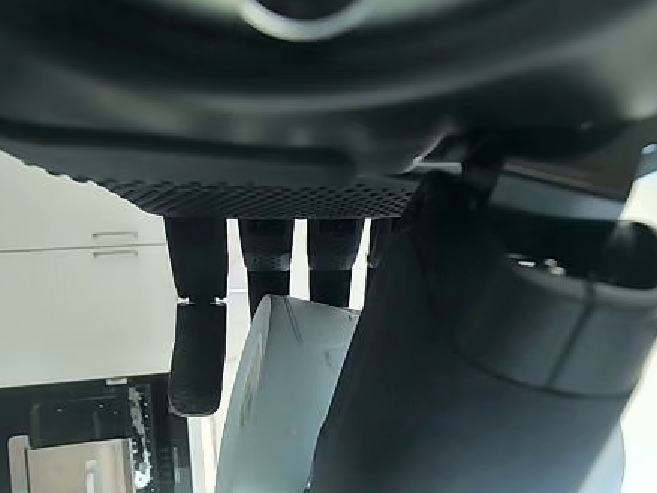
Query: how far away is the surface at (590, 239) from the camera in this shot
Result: around 61 mm
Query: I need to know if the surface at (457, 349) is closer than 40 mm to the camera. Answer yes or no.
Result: no
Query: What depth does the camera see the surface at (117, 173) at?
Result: around 68 mm
